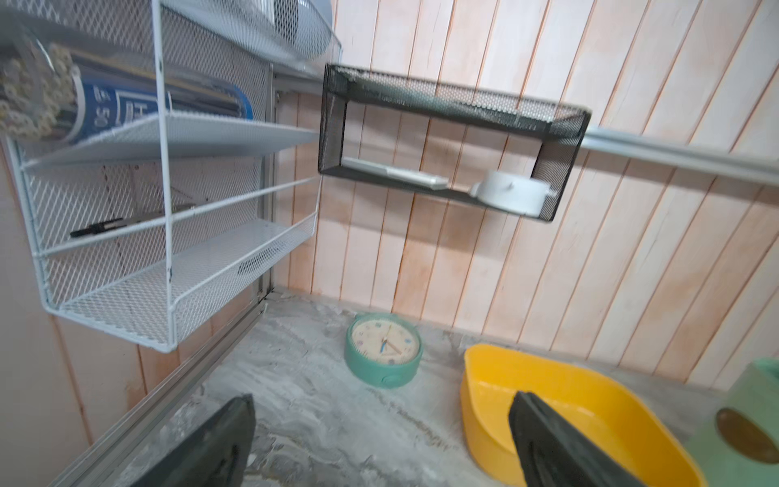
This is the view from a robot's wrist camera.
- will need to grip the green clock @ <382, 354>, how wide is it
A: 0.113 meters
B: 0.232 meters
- A
